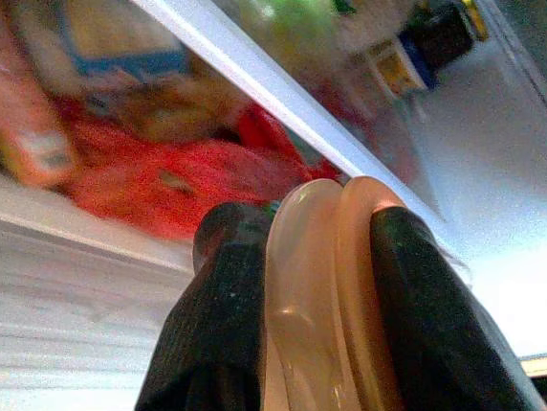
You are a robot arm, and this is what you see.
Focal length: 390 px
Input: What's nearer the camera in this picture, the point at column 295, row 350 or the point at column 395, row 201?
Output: point at column 295, row 350
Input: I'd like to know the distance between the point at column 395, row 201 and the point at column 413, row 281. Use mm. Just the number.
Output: 44
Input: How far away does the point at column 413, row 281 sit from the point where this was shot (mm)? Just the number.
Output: 63
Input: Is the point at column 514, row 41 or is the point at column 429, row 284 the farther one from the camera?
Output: point at column 514, row 41
